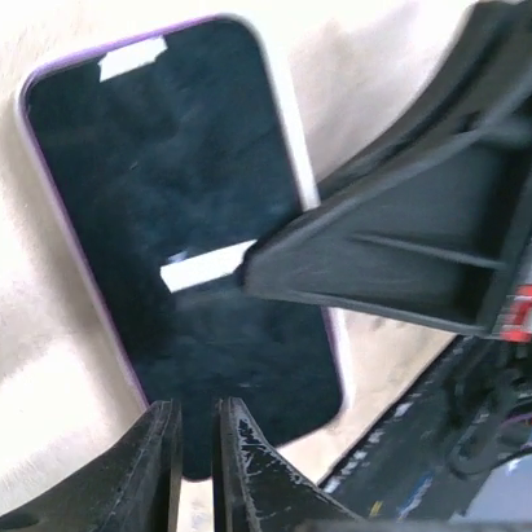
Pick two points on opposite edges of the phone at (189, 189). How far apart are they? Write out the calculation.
Actual span ≈ 14.1 cm
Edges: (129, 40), (291, 438)
Apparent span = √((291 - 129)² + (438 - 40)²) = 430 px
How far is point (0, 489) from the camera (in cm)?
17.7
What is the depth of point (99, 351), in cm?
19.3
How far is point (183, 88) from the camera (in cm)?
15.5
